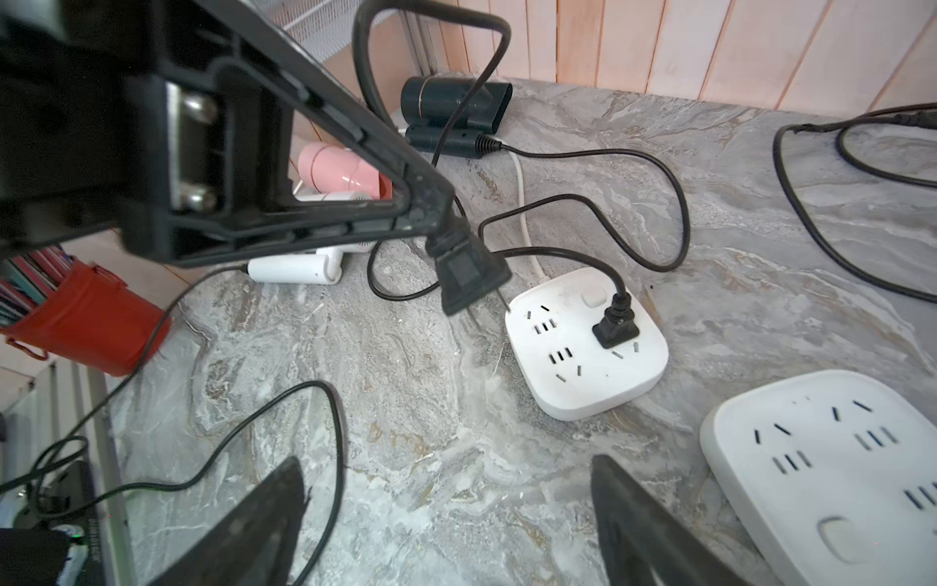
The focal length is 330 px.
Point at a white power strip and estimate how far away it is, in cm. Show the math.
Pixel: (557, 385)
Endpoints: (558, 277), (615, 405)
Size in the image = sqrt((615 - 558)^2 + (405 - 277)^2) = 140 px
Physical size: about 10.0 cm
Distance = focal length * physical size / size in the image = 330 * 10.0 / 140 = 23.6 cm
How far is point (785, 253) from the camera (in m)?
0.265
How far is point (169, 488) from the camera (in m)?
0.300
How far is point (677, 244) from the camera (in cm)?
29.6
